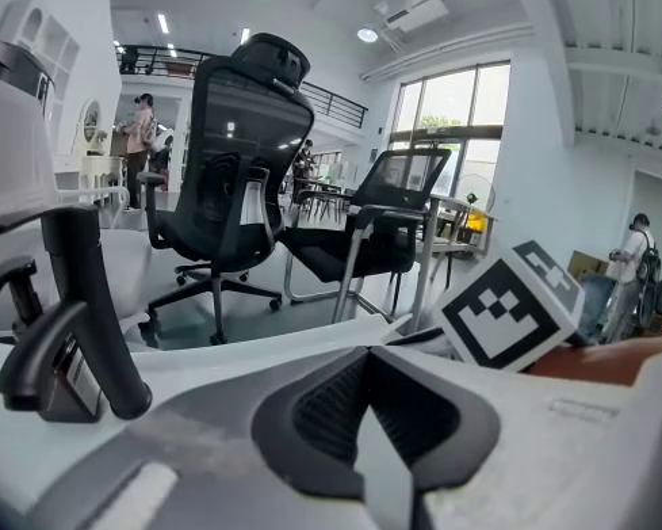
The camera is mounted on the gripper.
Looking through the camera, the spot at pixel column 276, row 267 is about 5.3 ft away.
The range from the camera to the spot at pixel column 410, row 229 is 2.6 ft.
From the viewpoint of this photo, the spot at pixel column 473, row 125 is 9.4 ft away.
Of the spot at pixel column 386, row 288 and the spot at pixel column 352, row 308, the camera is farther from the spot at pixel column 386, row 288.
From the lens, the spot at pixel column 401, row 166 is about 3.0 ft away.
Judging by eye, the spot at pixel column 417, row 54 is 9.4 ft from the camera.
distance from the spot at pixel column 410, row 229 to the spot at pixel column 401, row 166 is roughly 1.2 ft
